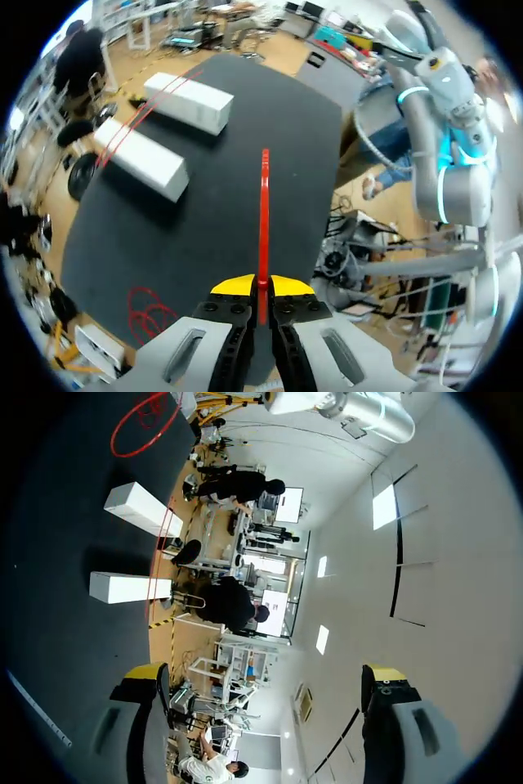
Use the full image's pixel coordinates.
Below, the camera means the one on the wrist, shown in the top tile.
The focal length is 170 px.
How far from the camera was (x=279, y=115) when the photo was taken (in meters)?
0.559

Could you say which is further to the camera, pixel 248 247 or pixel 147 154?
pixel 248 247

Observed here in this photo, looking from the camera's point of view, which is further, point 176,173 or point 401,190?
point 401,190

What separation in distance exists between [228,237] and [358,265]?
1.032 m

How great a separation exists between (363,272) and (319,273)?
0.324 meters

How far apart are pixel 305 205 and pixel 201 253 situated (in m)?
0.307

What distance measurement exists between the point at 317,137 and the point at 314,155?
0.299 feet

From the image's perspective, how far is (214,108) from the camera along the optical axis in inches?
14.35

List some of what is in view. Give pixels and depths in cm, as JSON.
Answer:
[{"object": "black table", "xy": [213, 220], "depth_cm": 39.4}]

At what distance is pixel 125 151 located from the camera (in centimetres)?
26.0

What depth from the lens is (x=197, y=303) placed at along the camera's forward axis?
326 millimetres

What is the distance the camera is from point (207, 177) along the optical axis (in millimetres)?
418

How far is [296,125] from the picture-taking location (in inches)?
22.41

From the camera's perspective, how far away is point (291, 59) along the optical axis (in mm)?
2224

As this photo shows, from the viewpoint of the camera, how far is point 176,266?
336 millimetres

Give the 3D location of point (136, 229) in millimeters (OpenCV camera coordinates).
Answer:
(-304, 65, 324)

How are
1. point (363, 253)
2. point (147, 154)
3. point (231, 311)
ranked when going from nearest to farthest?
point (231, 311)
point (147, 154)
point (363, 253)

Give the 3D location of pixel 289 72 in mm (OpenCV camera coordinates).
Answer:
(351, -1935, 2037)
